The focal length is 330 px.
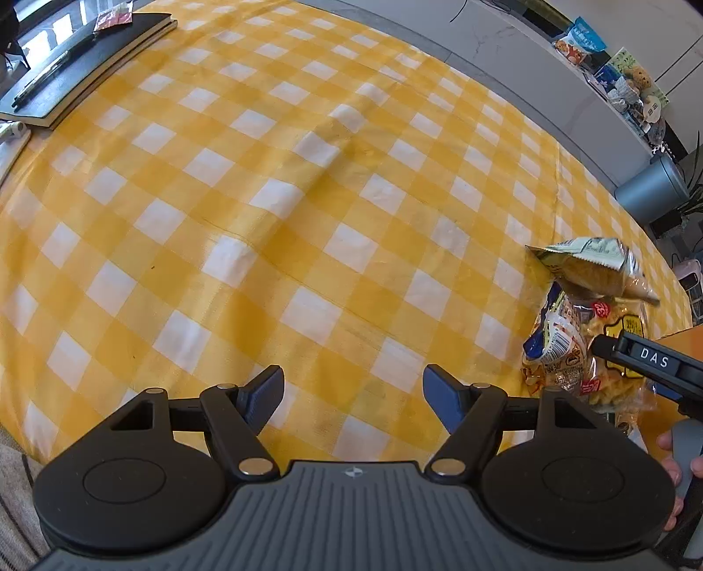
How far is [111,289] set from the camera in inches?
6.47

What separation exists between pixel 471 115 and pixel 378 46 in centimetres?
14.8

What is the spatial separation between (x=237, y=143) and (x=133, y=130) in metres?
0.10

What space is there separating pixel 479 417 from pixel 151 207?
0.22 m

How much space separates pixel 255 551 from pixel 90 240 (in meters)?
0.22

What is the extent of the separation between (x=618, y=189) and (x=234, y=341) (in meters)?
1.83

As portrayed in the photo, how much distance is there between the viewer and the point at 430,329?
21.7 centimetres

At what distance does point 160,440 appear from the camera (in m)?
0.06

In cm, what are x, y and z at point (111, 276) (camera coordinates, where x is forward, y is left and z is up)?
(16.6, 15.3, 1.0)

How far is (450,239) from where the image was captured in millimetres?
247

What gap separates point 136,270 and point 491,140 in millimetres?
356

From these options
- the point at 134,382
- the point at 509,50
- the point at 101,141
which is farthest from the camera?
the point at 509,50

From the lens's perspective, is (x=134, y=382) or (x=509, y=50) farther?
(x=509, y=50)

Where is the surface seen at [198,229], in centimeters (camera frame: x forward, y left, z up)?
(19.3, 10.0, 4.1)

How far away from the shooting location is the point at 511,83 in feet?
3.77

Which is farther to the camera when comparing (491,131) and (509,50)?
(509,50)

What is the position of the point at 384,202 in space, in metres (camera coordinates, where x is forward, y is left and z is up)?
(0.240, -0.024, 0.069)

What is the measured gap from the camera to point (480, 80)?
44.08 inches

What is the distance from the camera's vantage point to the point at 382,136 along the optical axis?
26.4 cm

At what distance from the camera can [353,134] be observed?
0.25 metres

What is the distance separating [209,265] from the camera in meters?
0.19

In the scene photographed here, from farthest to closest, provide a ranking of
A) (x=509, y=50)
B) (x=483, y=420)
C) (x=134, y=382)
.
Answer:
(x=509, y=50)
(x=134, y=382)
(x=483, y=420)
